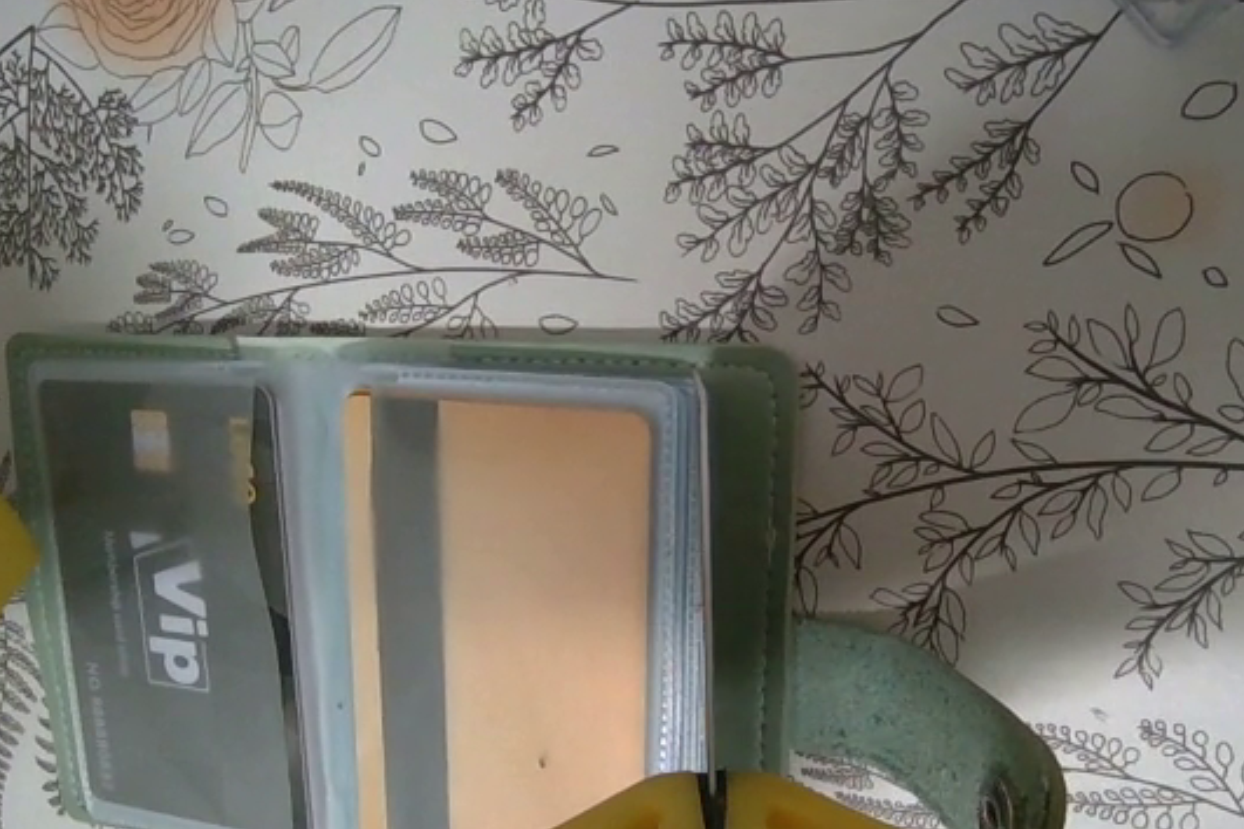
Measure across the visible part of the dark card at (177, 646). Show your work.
Real size: about 8.5 cm
Edges: (155, 385), (192, 817)
Size in the image = sqrt((192 - 155)^2 + (817 - 385)^2) = 434 px
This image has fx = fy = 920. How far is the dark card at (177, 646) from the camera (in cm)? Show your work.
Depth = focal length * real size / size in the image = 920 * 8.5 / 434 = 18.0 cm
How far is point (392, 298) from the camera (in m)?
0.155
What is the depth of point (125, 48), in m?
0.163
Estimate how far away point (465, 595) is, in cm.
14.7
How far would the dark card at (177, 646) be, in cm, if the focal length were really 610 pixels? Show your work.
Depth = focal length * real size / size in the image = 610 * 8.5 / 434 = 11.9 cm
